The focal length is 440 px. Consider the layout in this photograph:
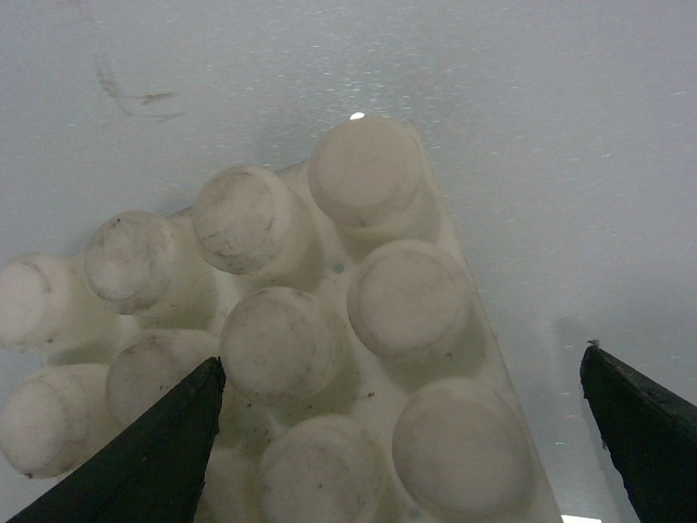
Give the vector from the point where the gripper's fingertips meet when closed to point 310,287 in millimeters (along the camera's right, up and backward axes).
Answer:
(-17, 18, -6)

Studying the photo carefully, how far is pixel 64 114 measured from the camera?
0.499ft

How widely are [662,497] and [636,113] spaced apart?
0.294 ft

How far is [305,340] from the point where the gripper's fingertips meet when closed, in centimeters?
2.1

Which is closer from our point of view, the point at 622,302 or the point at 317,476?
the point at 317,476

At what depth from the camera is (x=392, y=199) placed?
0.299 ft

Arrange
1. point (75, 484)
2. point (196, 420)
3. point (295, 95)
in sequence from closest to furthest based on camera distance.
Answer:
point (75, 484), point (196, 420), point (295, 95)

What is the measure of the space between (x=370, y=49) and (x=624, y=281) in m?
0.096

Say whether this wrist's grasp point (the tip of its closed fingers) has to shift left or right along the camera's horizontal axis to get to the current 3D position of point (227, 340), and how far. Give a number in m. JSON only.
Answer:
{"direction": "left", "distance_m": 0.035}

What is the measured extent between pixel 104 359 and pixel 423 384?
8.4cm

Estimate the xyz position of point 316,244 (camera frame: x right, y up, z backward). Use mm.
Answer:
(-8, 5, -107)

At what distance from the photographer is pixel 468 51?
0.124 metres

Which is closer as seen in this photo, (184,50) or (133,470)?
(133,470)

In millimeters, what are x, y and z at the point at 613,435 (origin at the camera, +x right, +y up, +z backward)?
(54, -35, -88)

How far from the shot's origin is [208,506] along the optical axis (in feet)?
0.317

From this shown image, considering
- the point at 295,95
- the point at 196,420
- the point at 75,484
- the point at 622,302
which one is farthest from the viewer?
the point at 295,95

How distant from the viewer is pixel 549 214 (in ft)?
0.371

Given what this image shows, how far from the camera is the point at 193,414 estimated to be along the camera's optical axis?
0.084m

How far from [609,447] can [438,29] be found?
11.7 centimetres

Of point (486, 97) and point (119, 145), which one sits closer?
point (486, 97)

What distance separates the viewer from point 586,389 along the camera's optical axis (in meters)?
0.099

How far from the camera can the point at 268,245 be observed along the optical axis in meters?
0.096

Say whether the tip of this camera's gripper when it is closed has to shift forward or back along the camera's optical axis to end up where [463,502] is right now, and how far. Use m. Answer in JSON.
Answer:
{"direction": "back", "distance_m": 0.022}

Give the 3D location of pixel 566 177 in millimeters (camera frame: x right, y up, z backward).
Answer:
(57, 24, -113)

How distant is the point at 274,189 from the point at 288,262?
0.017 metres

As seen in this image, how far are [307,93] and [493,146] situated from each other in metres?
0.058

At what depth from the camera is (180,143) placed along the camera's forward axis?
0.454ft
